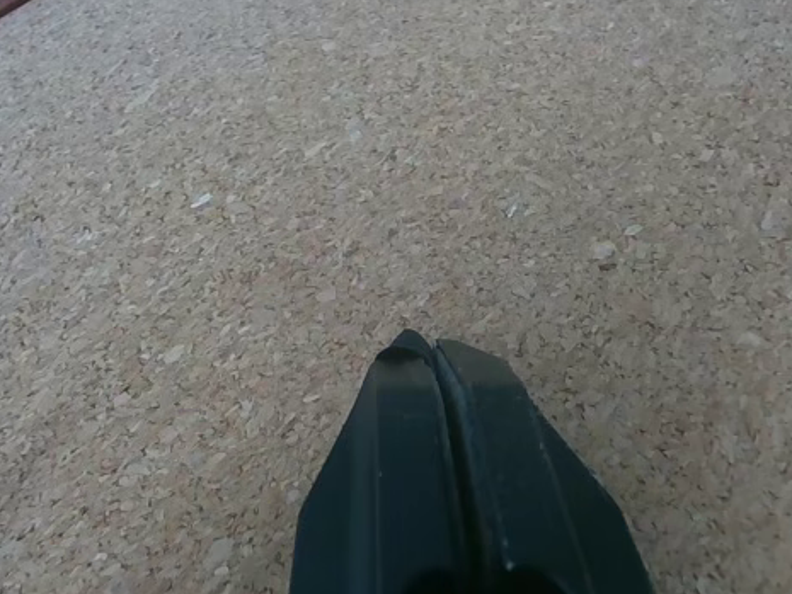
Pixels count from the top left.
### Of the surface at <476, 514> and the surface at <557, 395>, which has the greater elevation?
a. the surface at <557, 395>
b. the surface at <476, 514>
b

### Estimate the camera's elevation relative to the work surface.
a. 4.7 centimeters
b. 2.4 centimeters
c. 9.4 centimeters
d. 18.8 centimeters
c

